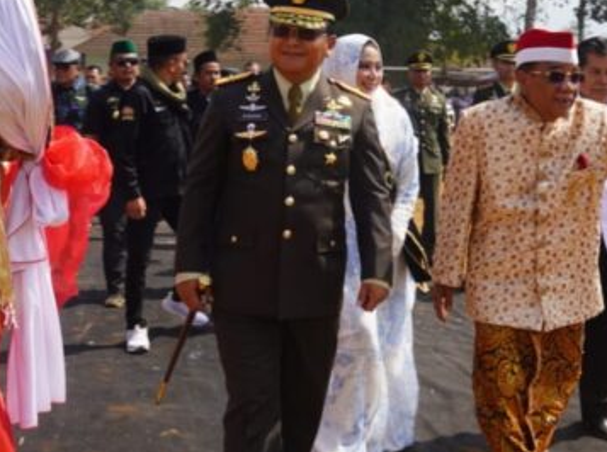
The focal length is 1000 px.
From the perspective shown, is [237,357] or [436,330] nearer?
[237,357]

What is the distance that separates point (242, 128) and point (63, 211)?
686mm

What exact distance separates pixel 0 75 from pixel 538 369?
2040mm

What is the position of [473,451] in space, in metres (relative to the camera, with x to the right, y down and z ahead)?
(0.73, 0.97, 4.44)

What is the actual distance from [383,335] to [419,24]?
2409 centimetres

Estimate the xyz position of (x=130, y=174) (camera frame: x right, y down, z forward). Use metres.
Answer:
(-1.04, -0.31, 5.93)

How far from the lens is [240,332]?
317cm

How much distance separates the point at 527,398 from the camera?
345 cm

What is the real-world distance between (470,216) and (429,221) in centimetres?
482

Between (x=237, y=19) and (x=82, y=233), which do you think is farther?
(x=237, y=19)

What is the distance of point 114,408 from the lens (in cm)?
474

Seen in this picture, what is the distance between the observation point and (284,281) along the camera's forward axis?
3.13 metres

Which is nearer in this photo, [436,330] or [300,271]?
[300,271]

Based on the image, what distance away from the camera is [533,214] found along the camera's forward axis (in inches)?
134

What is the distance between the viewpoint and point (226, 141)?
3.21 metres

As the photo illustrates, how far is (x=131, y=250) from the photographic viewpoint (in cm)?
588

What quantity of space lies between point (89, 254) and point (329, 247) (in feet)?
21.0

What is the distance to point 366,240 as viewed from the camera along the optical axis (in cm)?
328

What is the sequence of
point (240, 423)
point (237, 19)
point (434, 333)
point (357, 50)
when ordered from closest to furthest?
1. point (240, 423)
2. point (357, 50)
3. point (434, 333)
4. point (237, 19)

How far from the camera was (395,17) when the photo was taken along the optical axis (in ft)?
88.7

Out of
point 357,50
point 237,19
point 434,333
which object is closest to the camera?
point 357,50

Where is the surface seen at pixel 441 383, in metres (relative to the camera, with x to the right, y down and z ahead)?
(0.72, 0.83, 5.37)

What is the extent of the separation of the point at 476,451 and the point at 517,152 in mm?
1620
